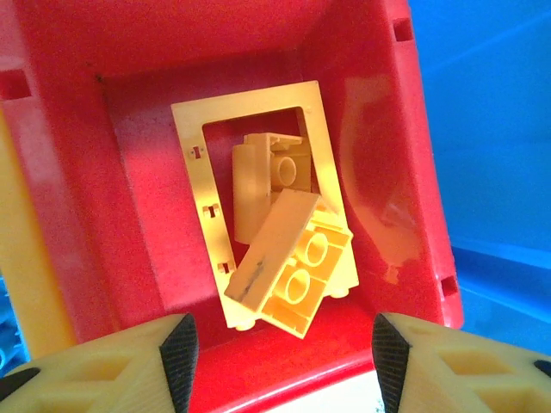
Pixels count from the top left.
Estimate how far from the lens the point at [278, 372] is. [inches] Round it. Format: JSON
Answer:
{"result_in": 6}
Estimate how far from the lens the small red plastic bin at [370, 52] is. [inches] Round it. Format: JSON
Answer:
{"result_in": 5}
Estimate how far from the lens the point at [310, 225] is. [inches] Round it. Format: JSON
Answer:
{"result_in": 6}
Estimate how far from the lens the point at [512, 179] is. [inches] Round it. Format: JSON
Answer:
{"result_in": 5}
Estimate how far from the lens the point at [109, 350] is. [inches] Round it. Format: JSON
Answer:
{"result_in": 3}
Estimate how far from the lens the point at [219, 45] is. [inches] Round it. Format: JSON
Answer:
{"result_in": 6}
